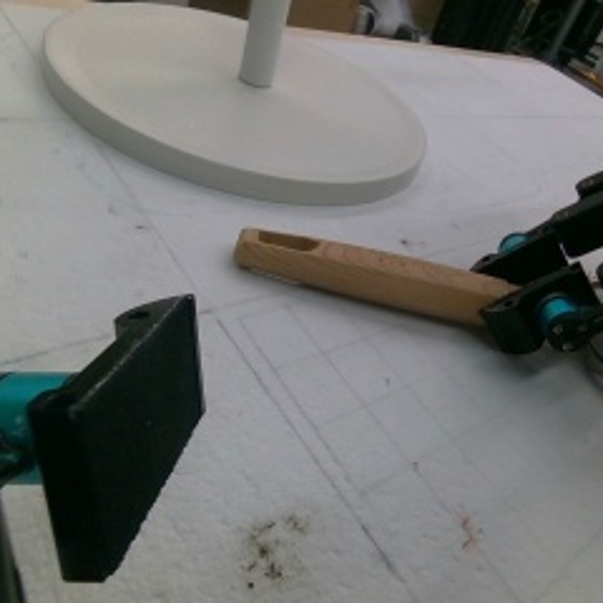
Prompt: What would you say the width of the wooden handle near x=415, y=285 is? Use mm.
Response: 19

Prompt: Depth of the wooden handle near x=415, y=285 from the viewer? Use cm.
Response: 21.0

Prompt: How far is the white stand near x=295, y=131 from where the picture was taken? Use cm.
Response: 27.9

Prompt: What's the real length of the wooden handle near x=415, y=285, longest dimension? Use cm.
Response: 10.0

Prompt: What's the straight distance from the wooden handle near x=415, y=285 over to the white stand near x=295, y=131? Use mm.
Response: 120

